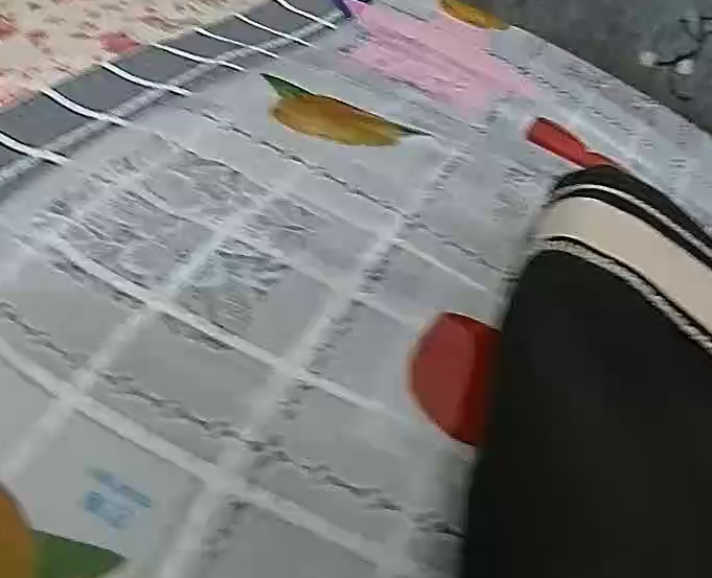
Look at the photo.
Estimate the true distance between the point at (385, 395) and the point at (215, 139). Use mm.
About 134 millimetres.

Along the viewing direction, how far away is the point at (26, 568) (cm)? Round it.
About 10 centimetres.

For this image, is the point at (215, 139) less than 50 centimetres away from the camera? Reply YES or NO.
YES.

